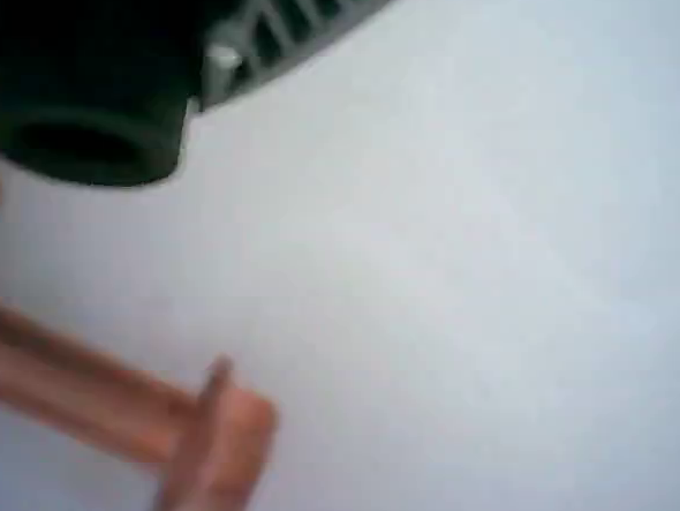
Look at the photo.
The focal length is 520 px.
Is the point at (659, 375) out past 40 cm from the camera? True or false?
false
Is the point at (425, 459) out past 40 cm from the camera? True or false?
false
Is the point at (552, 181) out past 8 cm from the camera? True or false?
true
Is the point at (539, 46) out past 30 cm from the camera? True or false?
false
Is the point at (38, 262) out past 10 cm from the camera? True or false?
true
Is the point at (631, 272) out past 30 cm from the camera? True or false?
false
